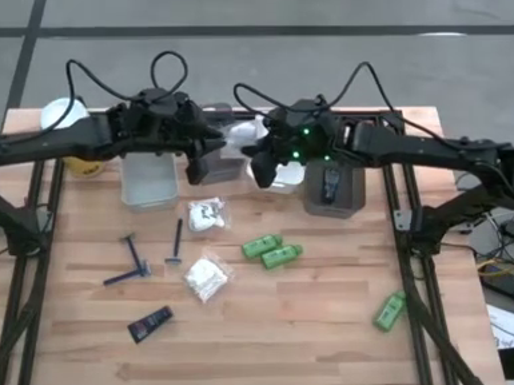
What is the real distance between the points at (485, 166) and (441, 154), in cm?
6.3
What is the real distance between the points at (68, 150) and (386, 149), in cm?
53.1
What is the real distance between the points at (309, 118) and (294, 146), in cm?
9.6
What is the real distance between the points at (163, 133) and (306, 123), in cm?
25.5
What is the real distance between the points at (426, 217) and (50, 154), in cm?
75.9
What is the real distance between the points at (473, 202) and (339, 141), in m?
0.278
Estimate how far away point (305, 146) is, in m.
0.789
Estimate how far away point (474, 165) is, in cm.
66.2
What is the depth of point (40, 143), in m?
0.690
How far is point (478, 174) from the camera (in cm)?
67.4
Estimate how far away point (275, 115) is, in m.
0.786
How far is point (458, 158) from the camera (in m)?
0.668
